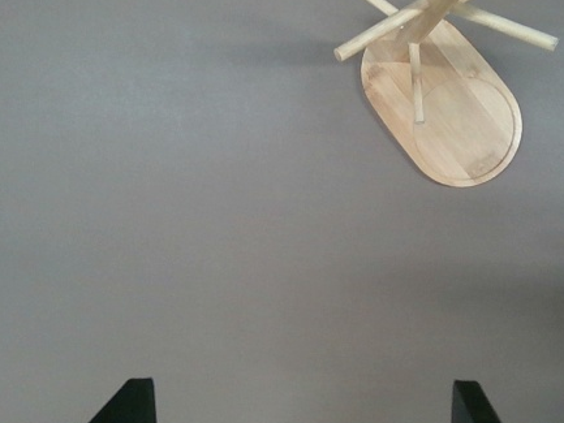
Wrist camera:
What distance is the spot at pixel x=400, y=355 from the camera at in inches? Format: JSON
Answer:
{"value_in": 24.8}
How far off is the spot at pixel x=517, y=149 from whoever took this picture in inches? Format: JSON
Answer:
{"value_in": 22.6}
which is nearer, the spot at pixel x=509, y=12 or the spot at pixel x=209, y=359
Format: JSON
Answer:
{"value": "spot at pixel x=509, y=12"}
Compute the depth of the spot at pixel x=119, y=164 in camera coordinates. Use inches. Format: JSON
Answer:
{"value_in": 24.9}
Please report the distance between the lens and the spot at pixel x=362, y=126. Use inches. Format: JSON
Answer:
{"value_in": 23.5}
